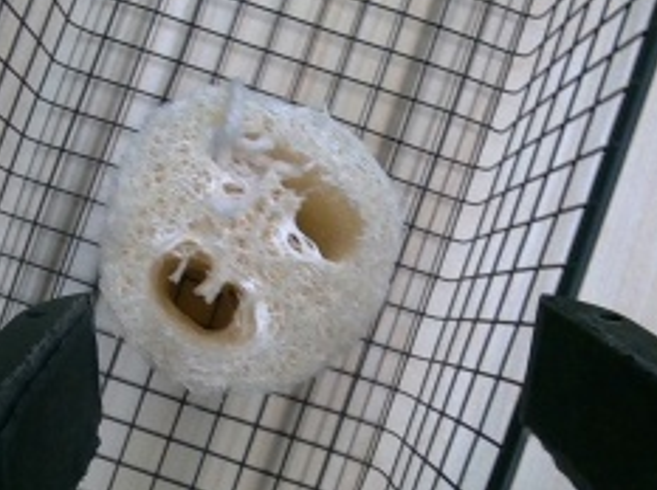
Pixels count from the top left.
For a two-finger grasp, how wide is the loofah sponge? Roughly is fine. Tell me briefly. The true width of the loofah sponge is 2 inches.
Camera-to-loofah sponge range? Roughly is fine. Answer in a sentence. The loofah sponge has a depth from the camera of 5 inches.
